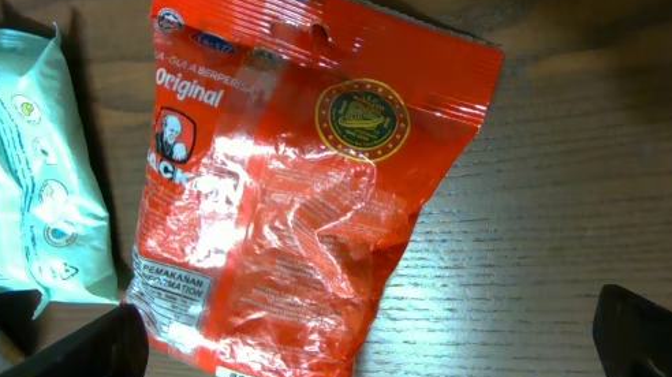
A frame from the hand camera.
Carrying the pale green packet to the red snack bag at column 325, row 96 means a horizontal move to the right in the frame.
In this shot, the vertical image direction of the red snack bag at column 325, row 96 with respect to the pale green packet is up.
